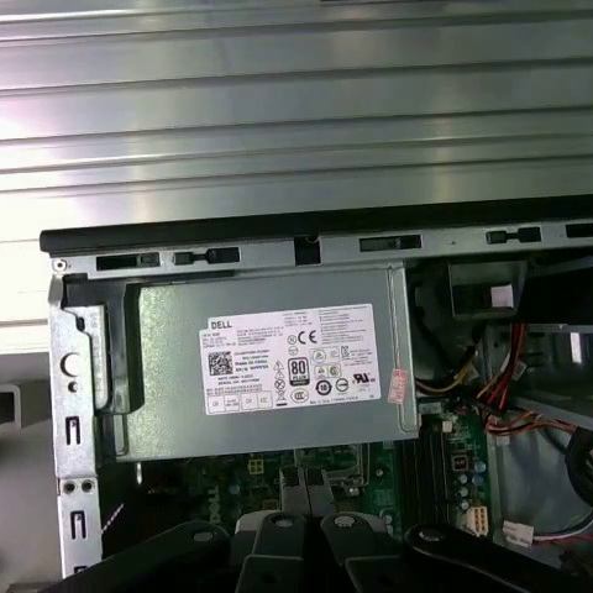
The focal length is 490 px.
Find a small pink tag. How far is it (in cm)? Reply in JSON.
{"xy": [395, 395], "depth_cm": 21.6}
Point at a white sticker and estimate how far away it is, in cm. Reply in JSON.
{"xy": [303, 357], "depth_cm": 21.6}
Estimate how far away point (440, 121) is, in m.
0.387
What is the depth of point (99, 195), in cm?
37.7
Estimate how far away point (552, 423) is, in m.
0.343
